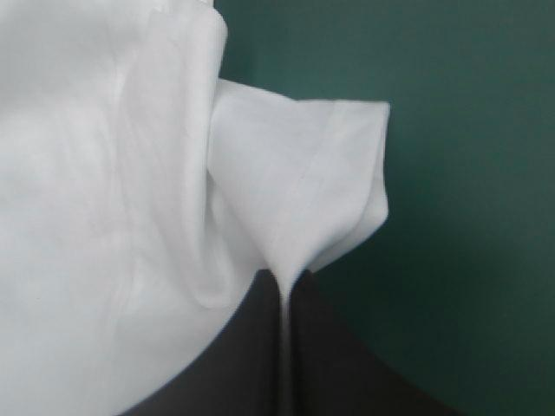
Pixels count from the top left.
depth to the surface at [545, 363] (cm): 16
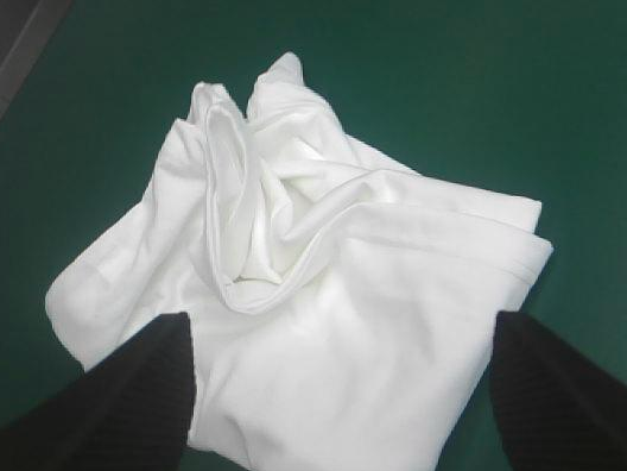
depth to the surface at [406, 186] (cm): 32
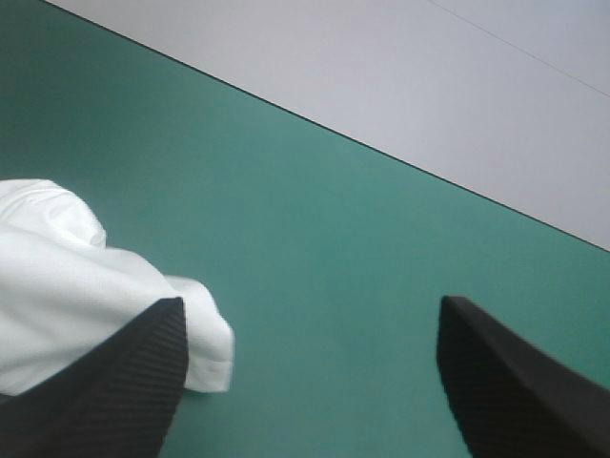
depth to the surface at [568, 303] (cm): 38
